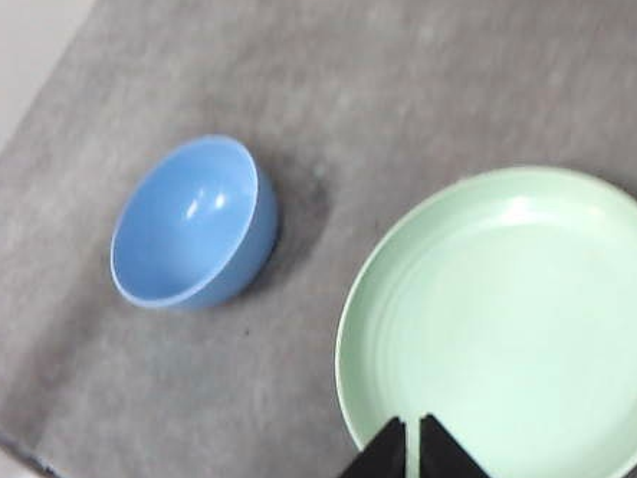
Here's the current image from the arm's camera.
**Question:** If you faced the camera, which of your ears, left or right, would be nearer to the blue bowl @ (194, 232)?
**Answer:** right

**Question:** If the camera swivels sideways, in which direction, left or right, does the blue bowl @ (194, 232) get centred before it is lost?
**Answer:** left

